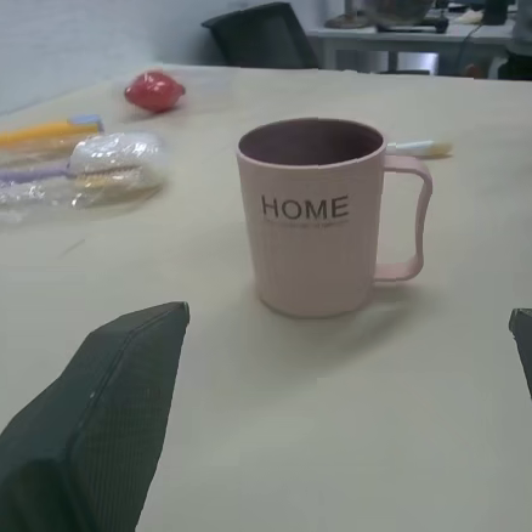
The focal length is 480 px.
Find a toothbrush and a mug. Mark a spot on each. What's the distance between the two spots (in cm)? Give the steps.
Toothbrush: pixel (81, 124), depth: about 54.0 cm
Mug: pixel (311, 173), depth: about 22.2 cm
Offset in the image plane: about 29.9 cm
Depth offset = 54.0 - 22.2 = 31.8 cm
Straight-line distance = sqrt(offset in the image plane^2 + depth offset^2) = sqrt(29.9^2 + 31.8^2) = 43.6 cm
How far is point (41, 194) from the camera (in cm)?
41.9
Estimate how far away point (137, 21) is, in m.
0.803
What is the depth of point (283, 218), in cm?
23.9
